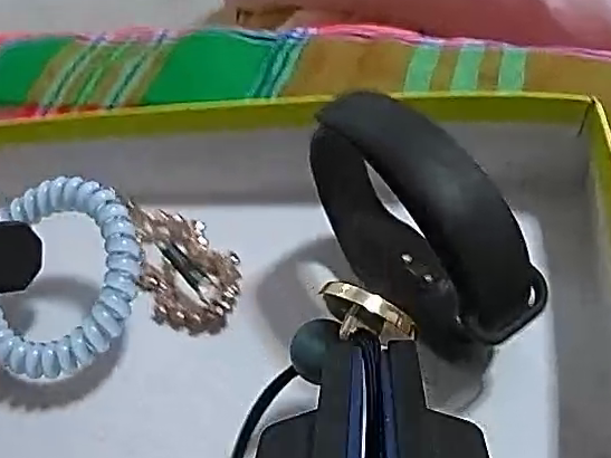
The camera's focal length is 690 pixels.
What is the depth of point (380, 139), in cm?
13.6
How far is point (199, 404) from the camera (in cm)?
15.9
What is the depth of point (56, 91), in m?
0.274
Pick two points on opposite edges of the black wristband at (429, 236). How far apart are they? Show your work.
Real size ≈ 6.0 cm
Edge pixels: (351, 93), (490, 347)
Apparent size = √((490 − 351)² + (347 − 93)²) = 290 px
